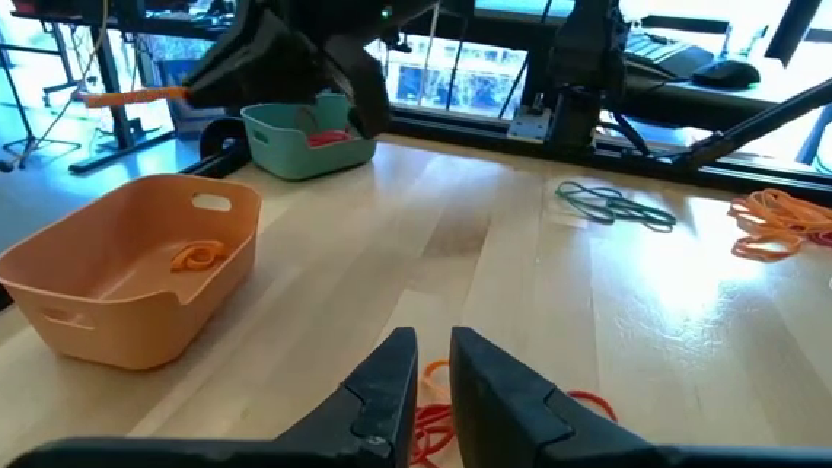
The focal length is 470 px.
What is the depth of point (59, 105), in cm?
309.8
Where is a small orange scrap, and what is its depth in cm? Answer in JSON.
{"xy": [197, 257], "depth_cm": 35.7}
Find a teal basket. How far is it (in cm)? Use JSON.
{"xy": [297, 155], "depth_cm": 49.2}
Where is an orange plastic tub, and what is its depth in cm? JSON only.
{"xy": [115, 311], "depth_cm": 23.3}
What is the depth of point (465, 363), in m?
0.087
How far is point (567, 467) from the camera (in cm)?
5.0
